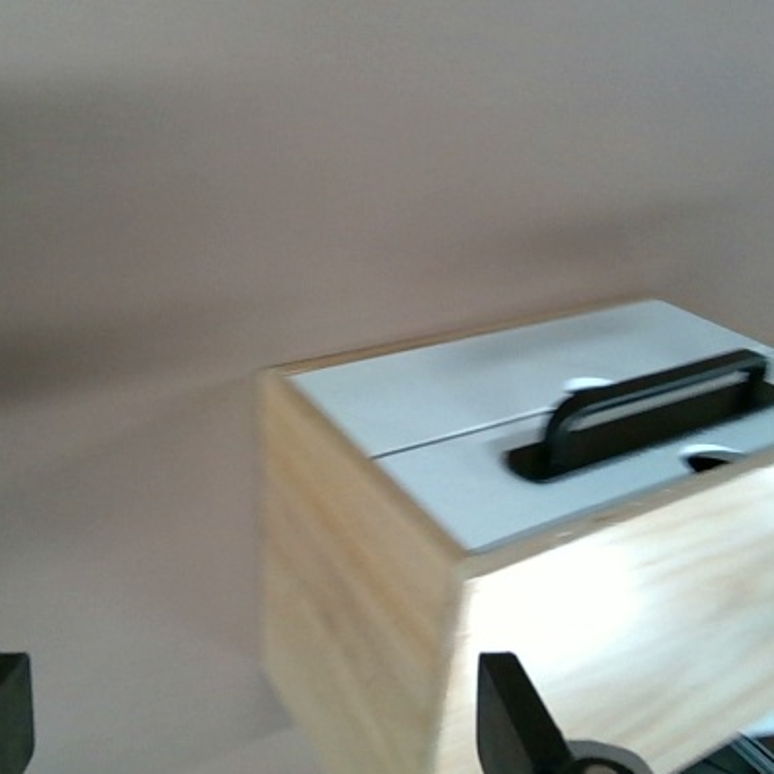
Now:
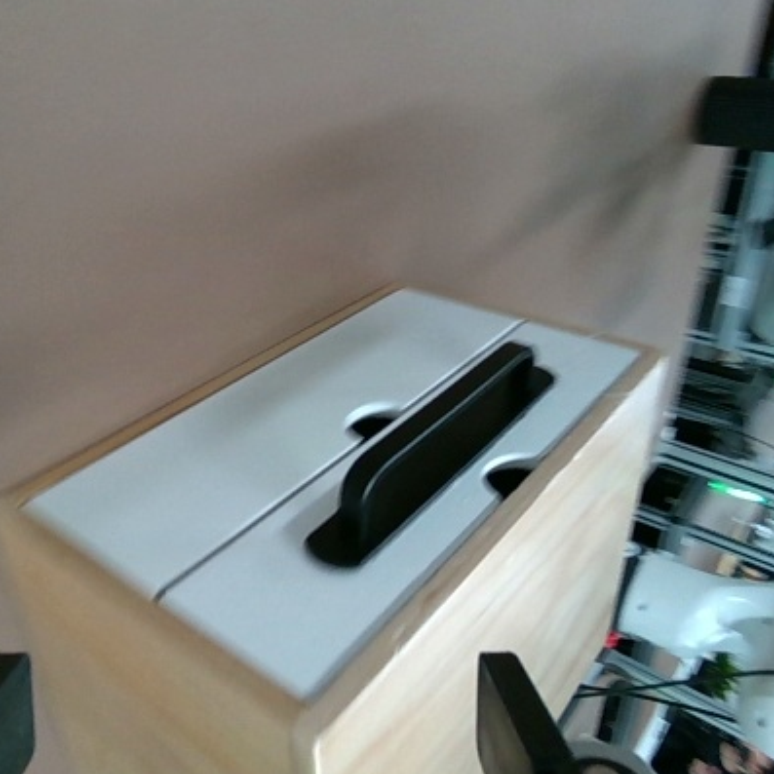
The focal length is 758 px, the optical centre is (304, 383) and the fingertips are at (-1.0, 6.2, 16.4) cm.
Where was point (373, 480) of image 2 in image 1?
[572, 419]
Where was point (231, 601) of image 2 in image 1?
[430, 476]
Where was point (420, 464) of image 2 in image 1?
[622, 427]
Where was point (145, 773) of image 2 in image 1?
[321, 614]
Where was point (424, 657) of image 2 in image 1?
[580, 568]
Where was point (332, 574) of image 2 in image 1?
[519, 481]
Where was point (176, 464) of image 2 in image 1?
[412, 381]
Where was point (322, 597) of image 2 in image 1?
[506, 494]
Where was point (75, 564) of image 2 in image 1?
[318, 422]
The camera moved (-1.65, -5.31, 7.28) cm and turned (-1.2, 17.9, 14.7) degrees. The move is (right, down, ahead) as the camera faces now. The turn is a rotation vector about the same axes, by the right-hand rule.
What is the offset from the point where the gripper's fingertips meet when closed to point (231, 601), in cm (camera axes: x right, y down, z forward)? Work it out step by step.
Same point in image 1: (430, 476)
Lens distortion: small
With the camera's turn undone = (430, 476) rotated by (1.2, -17.9, -14.7) degrees = (211, 455)
Parallax in y = 455 − 601 = -146 px
Pixels from centre = 455 − 383 = 72 px
Depth = (focal length × move down − pixels from centre × move ahead) ÷ parallax = (758 × (-5.31) − 72 × 7.28) ÷ (-146) = (-4024.98 − 524.16) ÷ (-146) = -4549.14 ÷ (-146) = 31.2 cm
Right of the camera = (x − centre x) × depth ÷ focal length = (231 − 304) × 31.2 ÷ 758 = -3.0 cm
Down from the camera = (y − centre y) × depth ÷ focal length = (601 − 383) × 31.2 ÷ 758 = 9.0 cm
Offset = (right, down, depth) − fingertips = (-3.0, 9.0, 31.2) − (-1.0, 6.2, 16.4) = (-2.0, 2.8, 14.8) cm
Between the fingers? no
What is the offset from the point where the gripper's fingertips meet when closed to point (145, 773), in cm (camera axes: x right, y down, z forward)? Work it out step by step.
Same point in image 1: (321, 614)
Lens distortion: small
With the camera's turn undone = (321, 614) rotated by (1.2, -17.9, -14.7) degrees = (140, 622)
Parallax in y = 622 − 773 = -151 px
Pixels from centre = 622 − 383 = 239 px
Depth = (focal length × move down − pixels from centre × move ahead) ÷ parallax = (758 × (-5.31) − 239 × 7.28) ÷ (-151) = (-4024.98 − 1739.92) ÷ (-151) = -5764.9 ÷ (-151) = 38.2 cm
Right of the camera ≈ -8.1 cm
Down from the camera ≈ 19.9 cm
Offset = (right, down, depth) − fingertips = (-8.1, 19.9, 38.2) − (-1.0, 6.2, 16.4) = (-7.1, 13.7, 21.8) cm
Between the fingers? no
